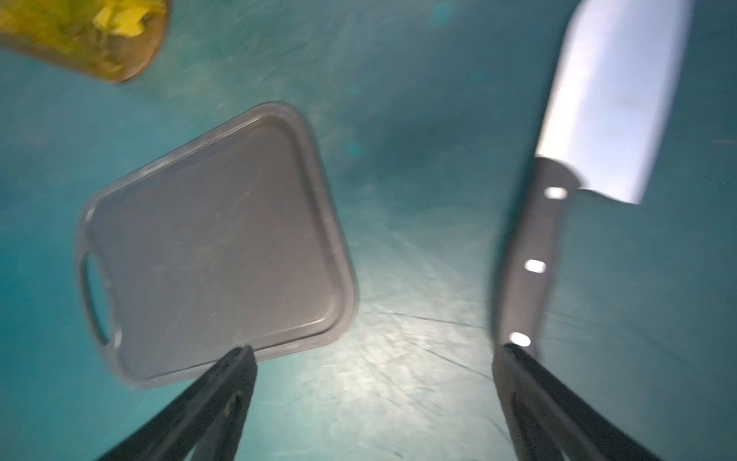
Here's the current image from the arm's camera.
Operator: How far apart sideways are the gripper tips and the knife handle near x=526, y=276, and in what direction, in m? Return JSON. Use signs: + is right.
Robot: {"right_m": 0.108}
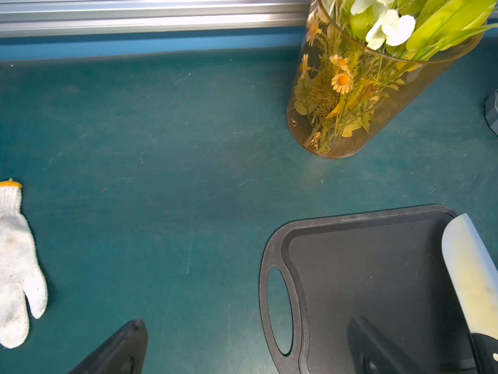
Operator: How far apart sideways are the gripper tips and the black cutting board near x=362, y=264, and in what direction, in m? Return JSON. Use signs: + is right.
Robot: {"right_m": 0.154}
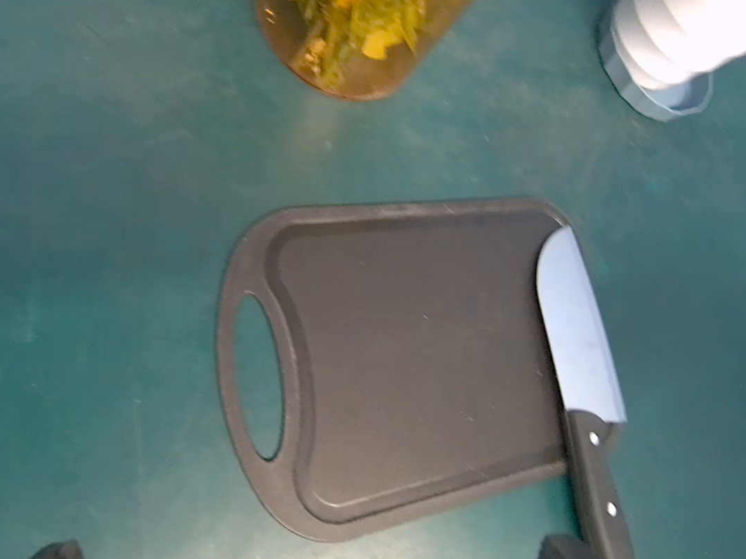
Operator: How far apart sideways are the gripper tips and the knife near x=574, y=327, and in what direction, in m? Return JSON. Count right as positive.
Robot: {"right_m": 0.207}
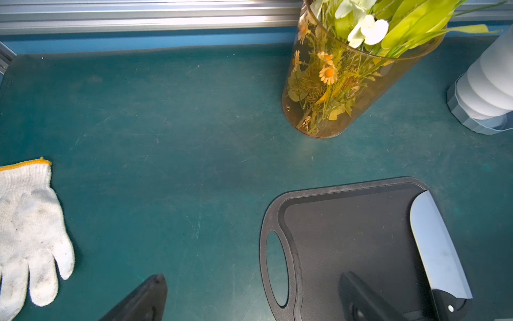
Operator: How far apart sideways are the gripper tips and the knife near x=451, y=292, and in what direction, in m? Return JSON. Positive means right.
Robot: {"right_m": 0.297}
